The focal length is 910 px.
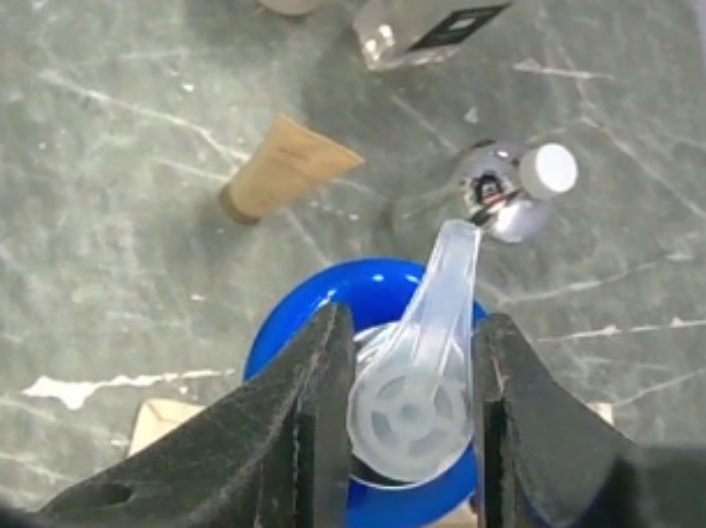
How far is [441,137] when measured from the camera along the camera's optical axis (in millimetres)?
696

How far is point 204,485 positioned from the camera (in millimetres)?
76

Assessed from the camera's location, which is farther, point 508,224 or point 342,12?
point 342,12

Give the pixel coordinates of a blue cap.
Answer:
[314, 296]

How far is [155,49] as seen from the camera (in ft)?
2.035

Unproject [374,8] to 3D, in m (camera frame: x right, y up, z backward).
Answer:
(0.016, 0.183, -0.643)

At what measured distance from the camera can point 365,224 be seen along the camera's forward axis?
2.162 feet

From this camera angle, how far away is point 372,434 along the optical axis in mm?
136

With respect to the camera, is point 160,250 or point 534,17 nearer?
point 160,250

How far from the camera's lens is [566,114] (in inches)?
29.46

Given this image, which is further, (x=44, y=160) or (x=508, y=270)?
(x=508, y=270)

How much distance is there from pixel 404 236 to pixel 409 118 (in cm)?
9.6

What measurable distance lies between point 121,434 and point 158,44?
0.255m

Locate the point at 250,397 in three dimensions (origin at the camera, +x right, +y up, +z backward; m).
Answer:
(-0.011, -0.015, -0.103)

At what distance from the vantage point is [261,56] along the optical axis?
0.649 m

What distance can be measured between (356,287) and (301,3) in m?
0.503

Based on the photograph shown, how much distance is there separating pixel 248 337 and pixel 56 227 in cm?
13.7

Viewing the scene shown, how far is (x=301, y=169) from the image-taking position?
0.530m
